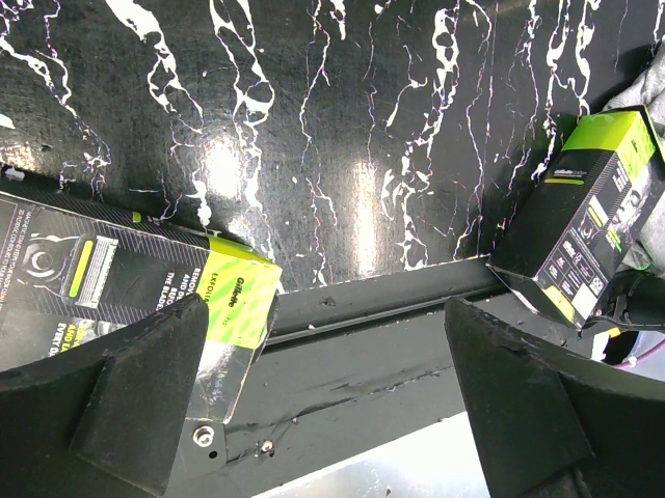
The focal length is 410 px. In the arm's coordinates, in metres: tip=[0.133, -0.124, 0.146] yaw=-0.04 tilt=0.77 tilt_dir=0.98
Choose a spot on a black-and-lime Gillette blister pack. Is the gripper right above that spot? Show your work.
Black-and-lime Gillette blister pack: pixel (559, 254)
Going straight down, the gripper lands at: (254, 250)
Error right in the image ≈ 0.261 m
Error up in the image ≈ -0.025 m
Image right, in the arm's axes = (cos(yaw), sin(yaw)) = (cos(-0.04), sin(-0.04)) = (0.999, -0.040)
Image up, in the arm's axes = (-sin(yaw), cos(yaw)) = (0.040, 0.999)
Move = error right × image right + error up × image up = 0.261 × (0.999, -0.040) + (-0.025) × (0.040, 0.999) = (0.260, -0.035) m
Goal = tip + move = (0.133, -0.124) + (0.260, -0.035) = (0.393, -0.159) m
Length of the move = √(0.260² + (-0.035)²) = 0.262 m
Lined up (within 0.02 m)? 0.262 ≥ 0.02, so no
